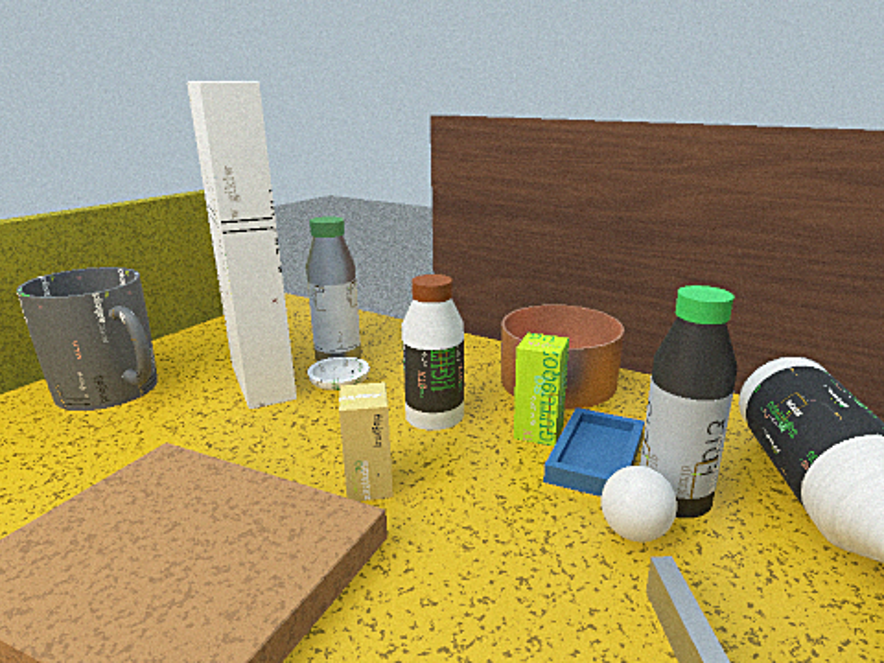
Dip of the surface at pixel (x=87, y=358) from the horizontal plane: 88°
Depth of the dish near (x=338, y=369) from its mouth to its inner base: 1.0 centimetres
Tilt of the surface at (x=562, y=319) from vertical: 0°
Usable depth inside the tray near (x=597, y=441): 0.8 centimetres
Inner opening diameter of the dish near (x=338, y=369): 4.5 centimetres
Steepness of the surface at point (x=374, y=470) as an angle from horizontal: 90°
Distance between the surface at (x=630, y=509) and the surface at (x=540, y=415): 12.0 centimetres
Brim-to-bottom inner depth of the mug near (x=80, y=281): 9.5 centimetres
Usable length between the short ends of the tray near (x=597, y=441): 7.2 centimetres
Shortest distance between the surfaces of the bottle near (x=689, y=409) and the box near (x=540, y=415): 6.7 centimetres
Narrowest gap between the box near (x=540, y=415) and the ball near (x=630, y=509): 7.8 centimetres
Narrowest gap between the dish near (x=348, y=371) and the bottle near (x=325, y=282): 0.5 centimetres
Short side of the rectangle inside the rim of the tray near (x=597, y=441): 4.0 centimetres
